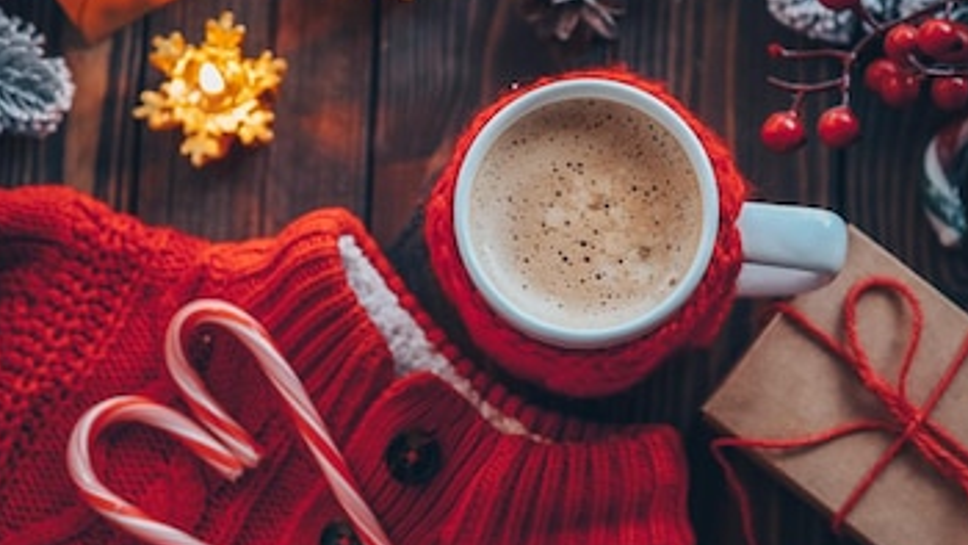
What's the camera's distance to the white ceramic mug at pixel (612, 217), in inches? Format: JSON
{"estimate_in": 32.2}
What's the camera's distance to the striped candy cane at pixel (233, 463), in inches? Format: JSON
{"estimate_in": 33.1}
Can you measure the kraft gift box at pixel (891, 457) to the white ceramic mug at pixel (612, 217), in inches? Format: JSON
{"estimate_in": 5.0}
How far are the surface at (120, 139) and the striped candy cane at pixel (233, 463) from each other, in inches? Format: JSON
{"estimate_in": 5.1}
